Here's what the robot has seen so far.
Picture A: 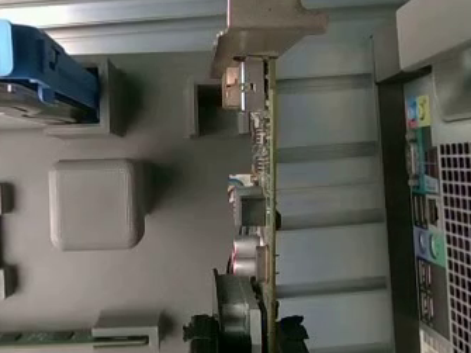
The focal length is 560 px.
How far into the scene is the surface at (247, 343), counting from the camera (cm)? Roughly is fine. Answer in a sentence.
The scene depth at the surface at (247, 343) is 14 centimetres.
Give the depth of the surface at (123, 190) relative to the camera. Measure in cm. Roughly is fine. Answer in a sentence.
The estimated depth of the surface at (123, 190) from the camera is 18 centimetres.
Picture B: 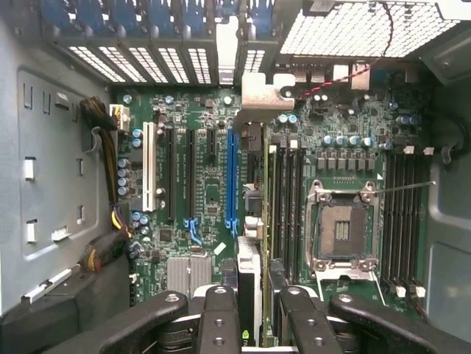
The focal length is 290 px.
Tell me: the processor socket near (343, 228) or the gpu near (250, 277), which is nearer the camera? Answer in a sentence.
Comparing how far the processor socket near (343, 228) and the gpu near (250, 277) are from the camera, the nearer is the gpu.
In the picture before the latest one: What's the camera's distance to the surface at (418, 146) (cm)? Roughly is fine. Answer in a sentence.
In camera coordinates, the surface at (418, 146) has a depth of 30 centimetres.
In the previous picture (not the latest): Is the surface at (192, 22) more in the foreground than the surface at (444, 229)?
no
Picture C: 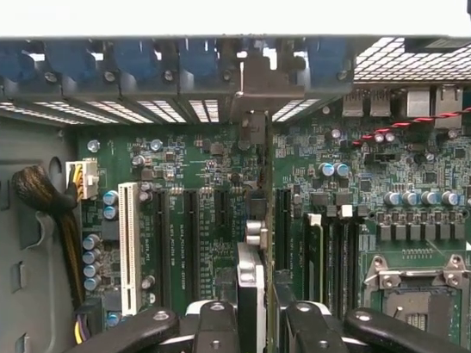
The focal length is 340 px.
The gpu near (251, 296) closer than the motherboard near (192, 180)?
yes
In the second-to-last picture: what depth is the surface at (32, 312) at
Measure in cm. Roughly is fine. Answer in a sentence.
The distance between the camera and the surface at (32, 312) comes out to 16 centimetres.
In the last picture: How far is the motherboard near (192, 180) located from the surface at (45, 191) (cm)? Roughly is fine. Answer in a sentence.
The direct distance between the motherboard near (192, 180) and the surface at (45, 191) works out to 9 centimetres.
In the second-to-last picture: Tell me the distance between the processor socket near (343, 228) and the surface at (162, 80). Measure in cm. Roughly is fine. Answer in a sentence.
The segment joining the processor socket near (343, 228) and the surface at (162, 80) has a length of 23 centimetres.
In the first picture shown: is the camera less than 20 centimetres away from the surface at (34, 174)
no
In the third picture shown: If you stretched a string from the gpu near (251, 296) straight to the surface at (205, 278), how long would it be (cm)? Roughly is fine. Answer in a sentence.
The segment joining the gpu near (251, 296) and the surface at (205, 278) has a length of 10 centimetres.
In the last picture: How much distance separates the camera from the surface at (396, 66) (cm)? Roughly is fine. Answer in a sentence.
Along the camera's viewing axis, the surface at (396, 66) is 16 centimetres out.
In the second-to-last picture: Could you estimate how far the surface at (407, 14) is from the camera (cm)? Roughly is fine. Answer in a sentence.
Looking through the camera, the surface at (407, 14) is about 18 centimetres away.
